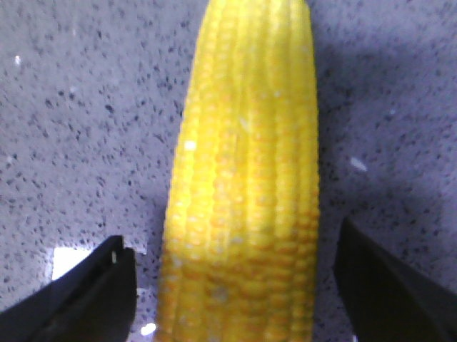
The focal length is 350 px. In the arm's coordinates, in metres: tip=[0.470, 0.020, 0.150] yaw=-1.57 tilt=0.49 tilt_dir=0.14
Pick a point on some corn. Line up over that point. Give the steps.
Corn: at (237, 284)
Spot straight below the gripper: (235, 259)
Gap right in the picture ≈ 0.001 m
Gap up in the picture ≈ -0.004 m
Picture right, in the arm's axes = (cos(yaw), sin(yaw)) = (cos(-1.57), sin(-1.57)) = (0.001, -1.000)
Picture up, in the arm's axes = (-sin(yaw), cos(yaw)) = (1.000, 0.001)
Move = gap right · picture right + gap up · picture up = 0.001 · (0.001, -1.000) + (-0.004) · (1.000, 0.001) = (-0.004, -0.001) m
Goal = tip + move = (0.470, 0.020) + (-0.004, -0.001) = (0.466, 0.019) m
Distance to move = √((-0.004)² + (-0.001)²) = 0.004 m
Lined up before moving (within 0.02 m)? 0.004 < 0.02, so yes
